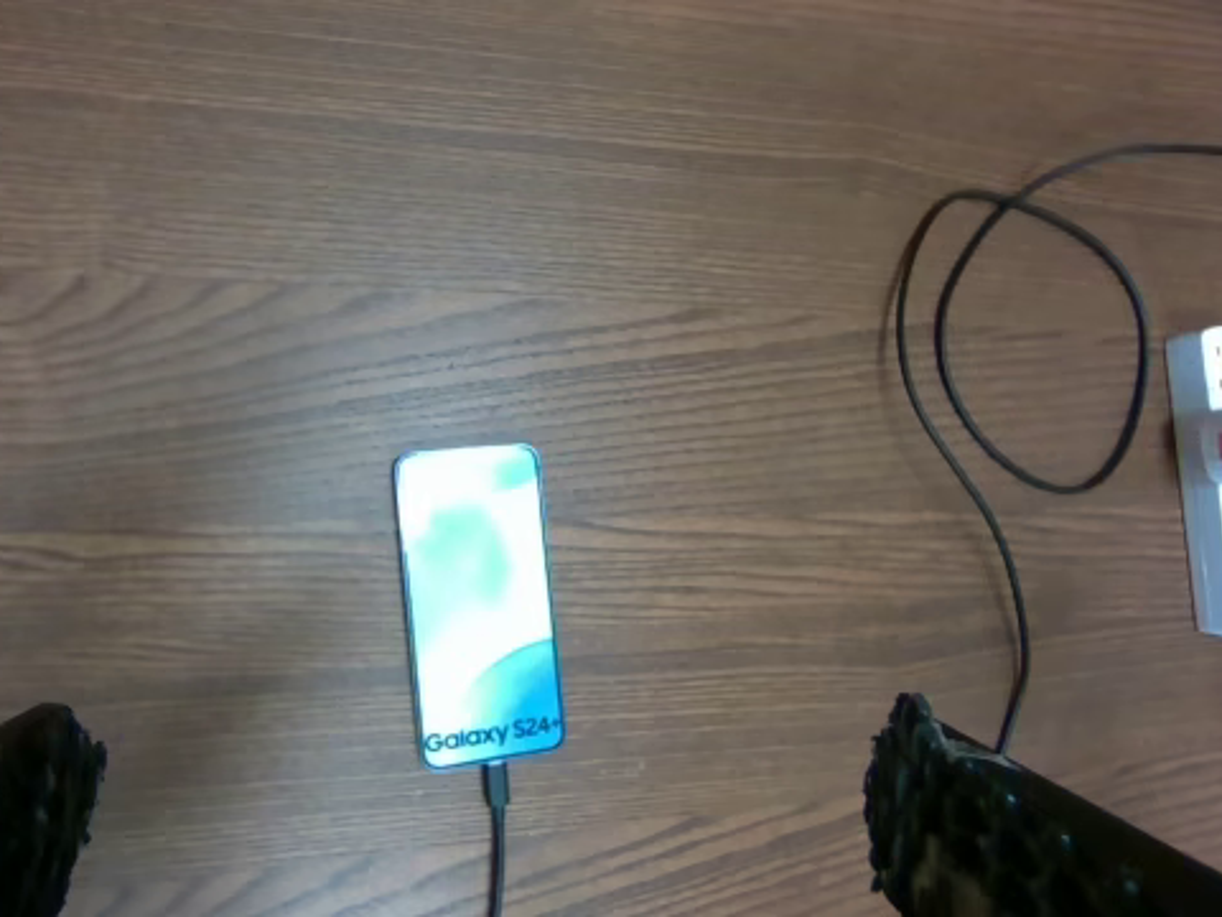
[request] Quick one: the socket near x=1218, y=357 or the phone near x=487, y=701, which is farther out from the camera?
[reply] Looks like the socket.
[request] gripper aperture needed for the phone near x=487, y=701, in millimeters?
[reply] 72 mm
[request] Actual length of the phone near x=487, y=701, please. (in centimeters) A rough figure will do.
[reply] Approximately 16 cm.
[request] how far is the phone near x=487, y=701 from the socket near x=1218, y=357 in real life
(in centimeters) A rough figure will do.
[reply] Around 54 cm.
